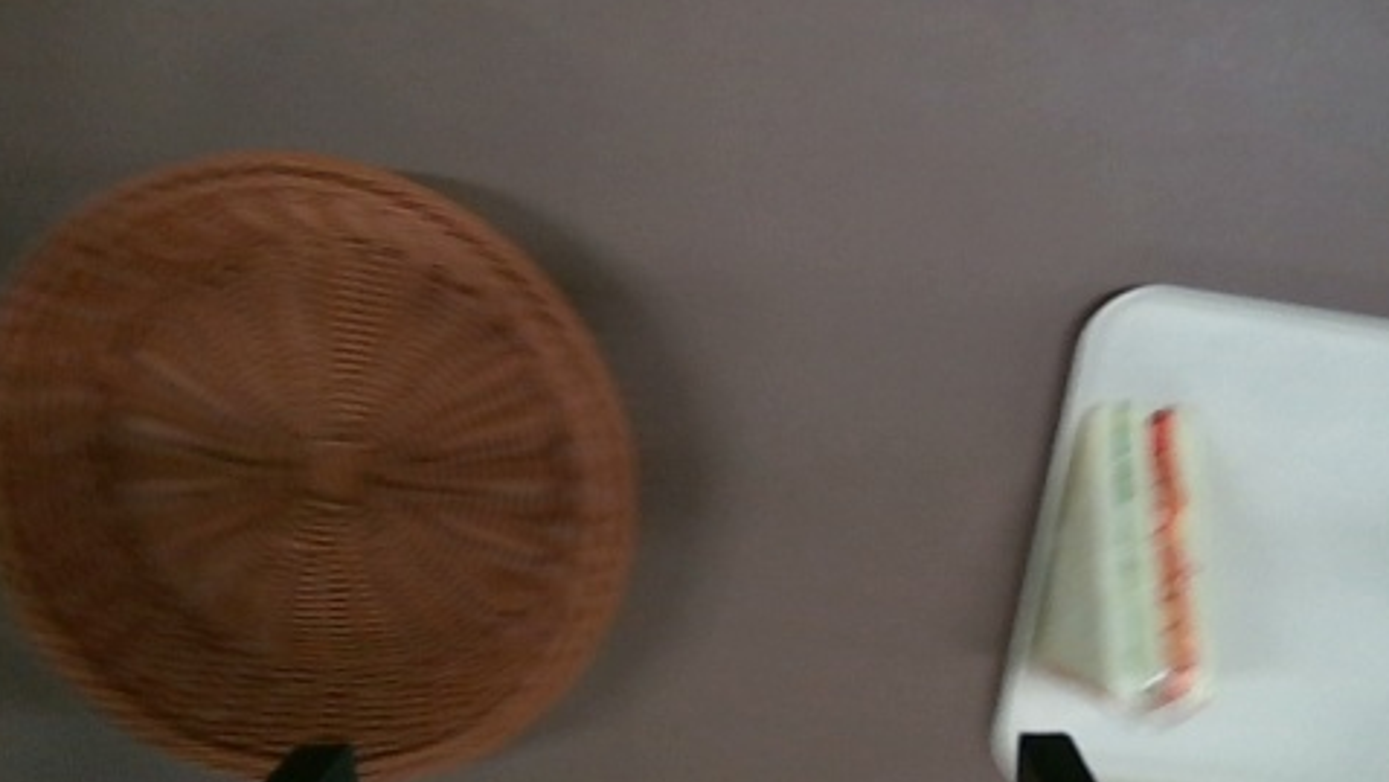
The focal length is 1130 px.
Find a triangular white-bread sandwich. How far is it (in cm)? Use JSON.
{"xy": [1123, 623], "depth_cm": 48.9}
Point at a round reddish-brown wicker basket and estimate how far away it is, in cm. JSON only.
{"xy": [300, 457], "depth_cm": 53.8}
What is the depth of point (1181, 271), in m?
0.534
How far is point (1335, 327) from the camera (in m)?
0.539
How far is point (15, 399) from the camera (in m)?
0.489
